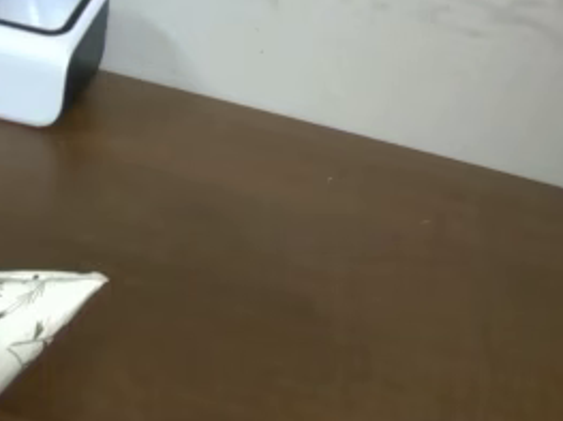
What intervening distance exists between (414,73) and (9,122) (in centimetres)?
33.2

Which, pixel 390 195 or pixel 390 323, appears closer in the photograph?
pixel 390 323

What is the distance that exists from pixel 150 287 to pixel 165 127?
0.209 meters

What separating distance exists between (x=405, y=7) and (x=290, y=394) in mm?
364

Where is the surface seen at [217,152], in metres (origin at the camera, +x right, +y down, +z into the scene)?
(-0.050, -0.045, 0.548)

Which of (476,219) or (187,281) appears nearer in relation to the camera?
(187,281)

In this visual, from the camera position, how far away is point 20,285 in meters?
0.315

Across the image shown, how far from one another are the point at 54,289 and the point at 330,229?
8.45 inches

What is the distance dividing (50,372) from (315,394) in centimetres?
12.6

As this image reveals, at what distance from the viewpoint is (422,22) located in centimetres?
57.9

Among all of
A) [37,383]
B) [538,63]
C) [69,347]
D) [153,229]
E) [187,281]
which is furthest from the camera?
[538,63]

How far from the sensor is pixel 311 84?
620mm

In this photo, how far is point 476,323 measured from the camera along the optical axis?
42.5cm

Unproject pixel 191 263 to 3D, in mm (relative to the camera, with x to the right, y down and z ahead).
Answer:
(-53, 32, 416)

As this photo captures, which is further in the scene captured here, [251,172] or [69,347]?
[251,172]

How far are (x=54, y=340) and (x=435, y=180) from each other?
35.8cm

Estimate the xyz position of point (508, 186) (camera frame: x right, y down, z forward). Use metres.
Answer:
(0.202, -0.021, 0.609)

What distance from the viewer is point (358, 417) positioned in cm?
33.7

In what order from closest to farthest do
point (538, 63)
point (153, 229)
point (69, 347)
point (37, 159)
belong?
point (69, 347), point (153, 229), point (37, 159), point (538, 63)

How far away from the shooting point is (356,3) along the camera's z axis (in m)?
0.579

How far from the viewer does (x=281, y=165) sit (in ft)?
1.812

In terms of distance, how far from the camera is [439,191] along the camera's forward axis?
0.571m

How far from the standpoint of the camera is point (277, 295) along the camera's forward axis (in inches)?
16.01
